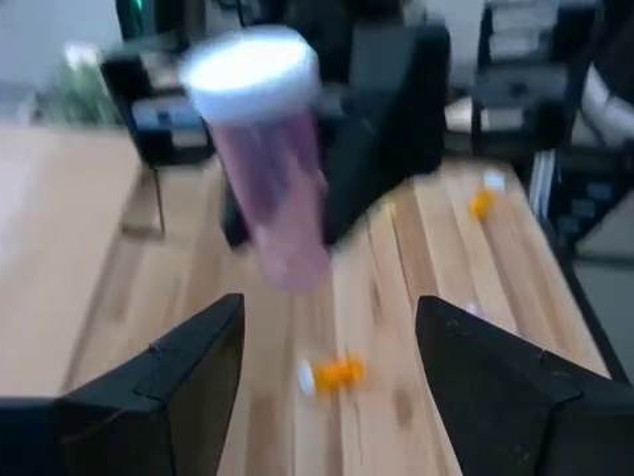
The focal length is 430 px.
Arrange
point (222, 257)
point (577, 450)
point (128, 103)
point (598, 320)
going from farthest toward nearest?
1. point (598, 320)
2. point (222, 257)
3. point (128, 103)
4. point (577, 450)

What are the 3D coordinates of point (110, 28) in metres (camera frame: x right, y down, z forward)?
(-1.168, -1.182, 2.360)

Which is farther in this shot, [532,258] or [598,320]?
[532,258]

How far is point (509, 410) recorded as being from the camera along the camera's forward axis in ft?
0.233

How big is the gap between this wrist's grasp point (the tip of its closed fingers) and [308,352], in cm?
35.4

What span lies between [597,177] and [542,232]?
0.655ft

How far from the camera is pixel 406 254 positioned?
561mm

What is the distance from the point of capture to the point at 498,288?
0.550 metres

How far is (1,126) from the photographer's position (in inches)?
14.73

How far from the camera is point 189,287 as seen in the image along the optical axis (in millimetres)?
472

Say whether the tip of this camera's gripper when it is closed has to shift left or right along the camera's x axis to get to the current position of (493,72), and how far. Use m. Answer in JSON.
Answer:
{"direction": "right", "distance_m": 0.065}

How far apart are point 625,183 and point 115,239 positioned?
806 millimetres

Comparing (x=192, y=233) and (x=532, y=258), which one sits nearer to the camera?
(x=192, y=233)

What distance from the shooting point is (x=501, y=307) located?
0.532 m

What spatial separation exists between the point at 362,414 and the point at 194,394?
38.8 cm

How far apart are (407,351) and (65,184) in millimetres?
373

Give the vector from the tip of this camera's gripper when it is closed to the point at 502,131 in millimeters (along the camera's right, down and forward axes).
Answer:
(67, -61, 60)

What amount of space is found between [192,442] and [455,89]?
16.1 centimetres

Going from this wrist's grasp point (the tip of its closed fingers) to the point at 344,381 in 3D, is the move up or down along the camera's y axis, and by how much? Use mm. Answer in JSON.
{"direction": "down", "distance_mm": 126}

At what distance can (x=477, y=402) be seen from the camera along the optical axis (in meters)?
0.080

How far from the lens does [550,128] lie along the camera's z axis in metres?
0.165

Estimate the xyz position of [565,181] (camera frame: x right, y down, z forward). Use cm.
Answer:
(42.2, -9.5, 74.0)

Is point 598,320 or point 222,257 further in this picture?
point 598,320

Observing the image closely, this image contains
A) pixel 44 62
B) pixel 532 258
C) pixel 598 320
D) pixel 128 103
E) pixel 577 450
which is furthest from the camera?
pixel 44 62

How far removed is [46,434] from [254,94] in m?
0.081

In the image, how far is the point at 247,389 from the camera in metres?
0.413

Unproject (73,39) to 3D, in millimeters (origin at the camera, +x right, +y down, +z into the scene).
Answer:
(-1309, -1068, 2233)
